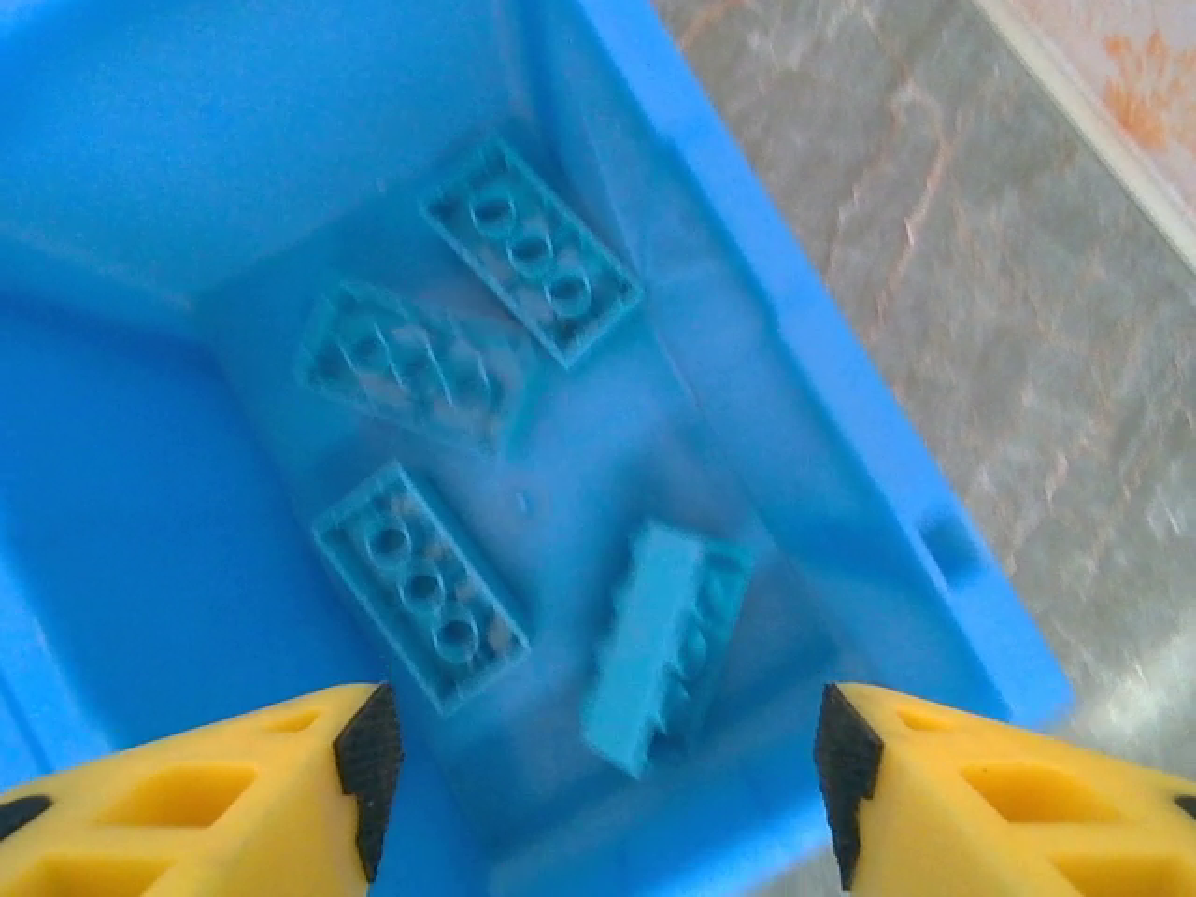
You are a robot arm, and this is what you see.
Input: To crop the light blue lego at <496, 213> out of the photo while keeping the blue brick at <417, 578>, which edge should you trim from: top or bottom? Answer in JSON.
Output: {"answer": "top"}
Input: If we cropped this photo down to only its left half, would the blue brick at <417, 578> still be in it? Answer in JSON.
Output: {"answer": "yes"}
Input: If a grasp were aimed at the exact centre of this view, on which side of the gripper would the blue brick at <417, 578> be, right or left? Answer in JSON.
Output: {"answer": "left"}
